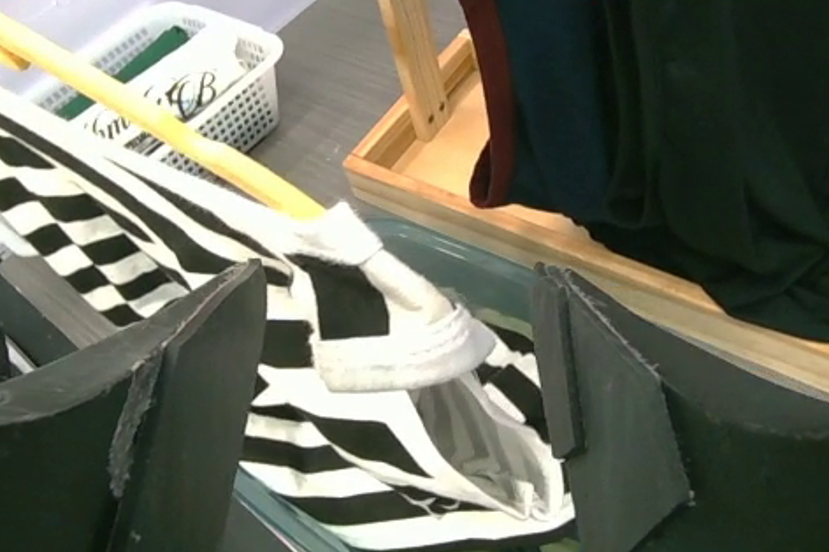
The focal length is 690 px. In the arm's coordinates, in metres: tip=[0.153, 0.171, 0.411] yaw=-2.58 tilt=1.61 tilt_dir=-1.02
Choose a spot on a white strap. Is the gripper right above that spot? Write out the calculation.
White strap: pixel (396, 359)
Spot straight below the gripper: (399, 284)
Gap right in the picture ≈ -0.003 m
Gap up in the picture ≈ -0.011 m
Picture right, in the arm's axes = (cos(yaw), sin(yaw)) = (cos(-2.58), sin(-2.58)) = (-0.846, -0.533)
Picture up, in the arm's axes = (-sin(yaw), cos(yaw)) = (0.533, -0.846)
Move = gap right × picture right + gap up × picture up = -0.003 × (-0.846, -0.533) + (-0.011) × (0.533, -0.846) = (-0.003, 0.011) m
Goal = tip + move = (0.153, 0.171) + (-0.003, 0.011) = (0.150, 0.182) m
Distance to move = √((-0.003)² + 0.011²) = 0.011 m
Lined up (within 0.02 m)? 0.011 < 0.02, so yes
